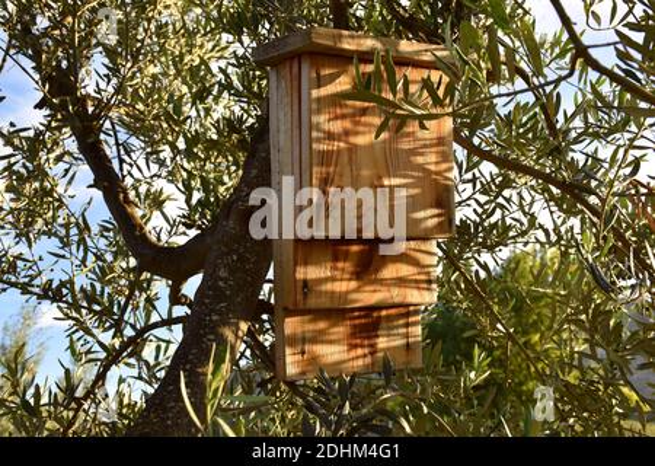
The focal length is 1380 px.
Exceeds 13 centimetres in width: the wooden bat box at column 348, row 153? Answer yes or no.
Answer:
Yes
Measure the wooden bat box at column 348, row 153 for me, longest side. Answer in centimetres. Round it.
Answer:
42 centimetres
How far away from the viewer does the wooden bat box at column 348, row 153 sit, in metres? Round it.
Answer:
1.67 metres
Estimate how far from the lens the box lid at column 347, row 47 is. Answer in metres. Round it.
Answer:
1.63 metres
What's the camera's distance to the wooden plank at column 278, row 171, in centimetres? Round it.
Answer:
167 centimetres
